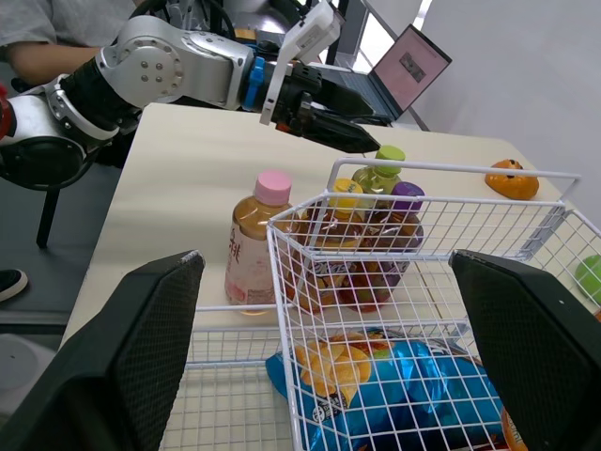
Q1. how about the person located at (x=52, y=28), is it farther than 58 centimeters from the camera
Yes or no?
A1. yes

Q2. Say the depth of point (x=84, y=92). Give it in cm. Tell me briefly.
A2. Point (x=84, y=92) appears at a camera distance of 33.1 centimeters.

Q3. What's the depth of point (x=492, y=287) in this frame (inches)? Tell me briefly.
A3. Measured from the camera, point (x=492, y=287) is 3.3 inches away.

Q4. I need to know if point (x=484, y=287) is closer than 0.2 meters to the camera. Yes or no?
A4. yes

